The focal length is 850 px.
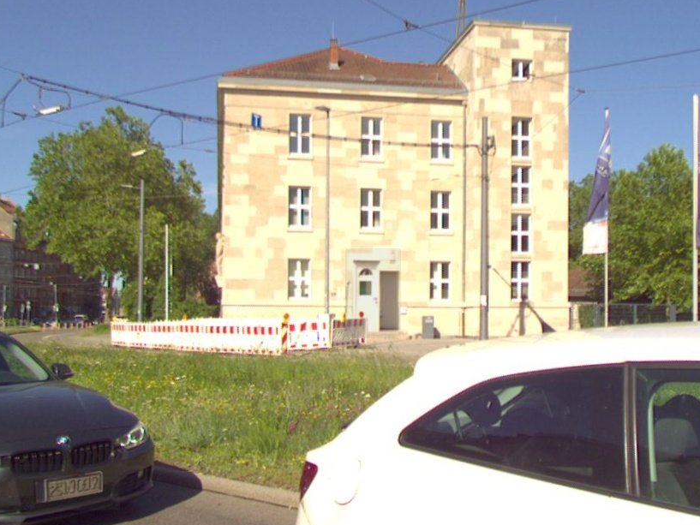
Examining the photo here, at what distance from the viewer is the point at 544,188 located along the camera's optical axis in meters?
42.8

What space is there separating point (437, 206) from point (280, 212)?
7.98 meters

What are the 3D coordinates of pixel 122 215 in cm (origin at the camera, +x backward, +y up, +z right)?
(-6592, 348, -1740)

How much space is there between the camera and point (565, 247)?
4280cm

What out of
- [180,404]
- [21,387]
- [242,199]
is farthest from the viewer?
[242,199]

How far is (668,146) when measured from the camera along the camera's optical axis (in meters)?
69.2

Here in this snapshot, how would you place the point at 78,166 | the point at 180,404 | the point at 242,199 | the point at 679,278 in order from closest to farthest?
the point at 180,404
the point at 242,199
the point at 679,278
the point at 78,166

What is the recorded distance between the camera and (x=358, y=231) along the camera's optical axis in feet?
140

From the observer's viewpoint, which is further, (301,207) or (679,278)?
(679,278)

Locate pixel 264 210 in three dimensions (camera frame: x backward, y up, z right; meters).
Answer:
(-42.12, 2.48, -4.18)

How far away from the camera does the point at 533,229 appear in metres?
42.6

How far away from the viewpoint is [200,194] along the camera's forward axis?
70191 mm

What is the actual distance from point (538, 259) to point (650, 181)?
97.1ft

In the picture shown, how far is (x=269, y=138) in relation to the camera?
139ft

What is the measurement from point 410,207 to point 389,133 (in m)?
3.77

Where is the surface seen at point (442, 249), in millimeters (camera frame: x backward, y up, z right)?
(-43388, 611, 4705)

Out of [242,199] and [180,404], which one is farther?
[242,199]

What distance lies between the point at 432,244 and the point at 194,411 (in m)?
34.5

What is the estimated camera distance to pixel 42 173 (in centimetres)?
6544

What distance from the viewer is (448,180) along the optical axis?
43.7 metres

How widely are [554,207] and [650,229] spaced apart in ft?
84.6

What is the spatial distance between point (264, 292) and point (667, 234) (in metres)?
35.9
